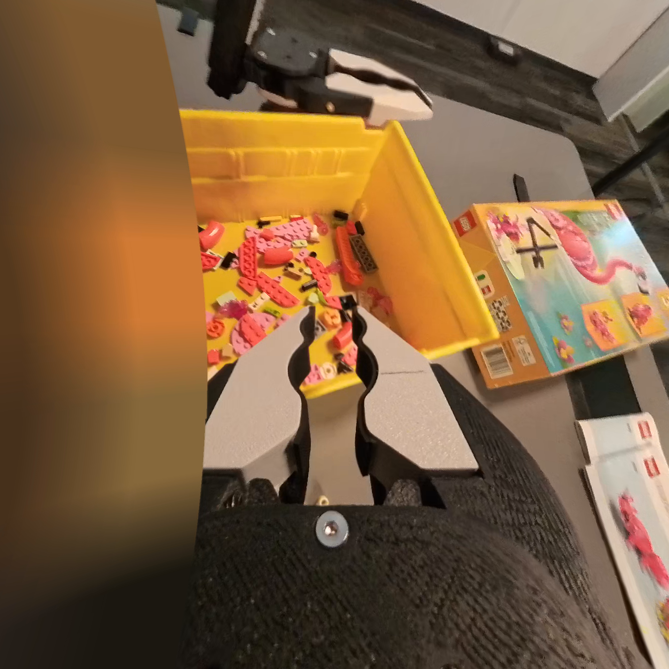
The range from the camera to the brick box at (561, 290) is 30 centimeters.
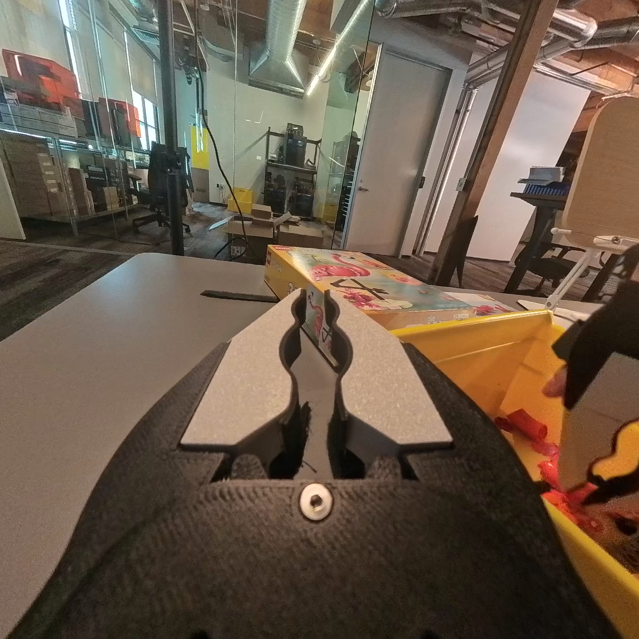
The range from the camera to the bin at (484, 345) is 20 centimeters.
